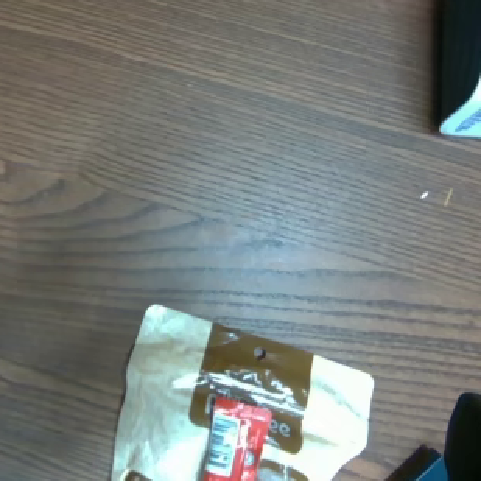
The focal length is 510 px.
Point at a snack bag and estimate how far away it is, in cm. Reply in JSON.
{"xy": [200, 361], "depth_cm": 31.5}
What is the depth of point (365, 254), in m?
0.333
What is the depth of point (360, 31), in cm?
33.9
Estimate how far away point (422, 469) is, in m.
0.320
